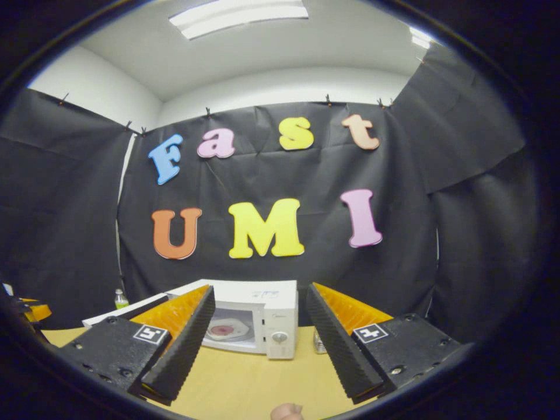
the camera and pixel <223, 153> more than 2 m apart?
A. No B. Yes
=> A
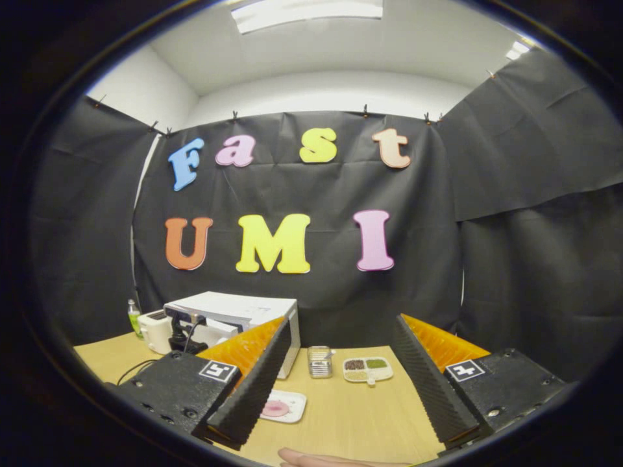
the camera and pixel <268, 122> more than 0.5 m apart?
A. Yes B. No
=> A
